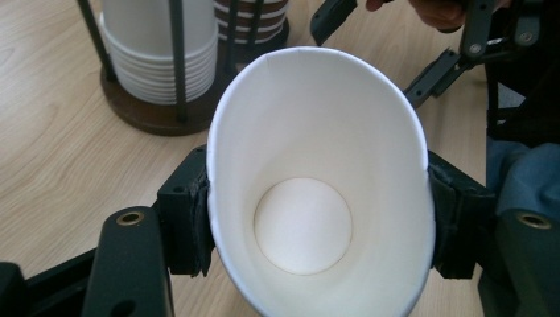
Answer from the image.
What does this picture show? A dark gripper is holding an empty white paper cup above a wooden table, with stacks of cups in a holder behind it.
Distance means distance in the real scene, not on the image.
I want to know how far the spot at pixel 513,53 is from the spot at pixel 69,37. around 13.0 inches
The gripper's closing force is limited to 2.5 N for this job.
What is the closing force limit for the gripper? The limit is 2.5 N.
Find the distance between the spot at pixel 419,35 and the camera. around 14.7 inches
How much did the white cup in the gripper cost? The photo can't show what the cup cost.
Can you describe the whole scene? An empty white cup is squeezed between two dark gripper jaws, with its open top facing the camera. Behind it, a holder with a round brown base and dark rods contains stacked cups on a light wood-grain table. At the upper right are part of a hand, another dark jointed device and some blue fabric.
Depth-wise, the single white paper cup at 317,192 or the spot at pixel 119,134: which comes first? the single white paper cup at 317,192
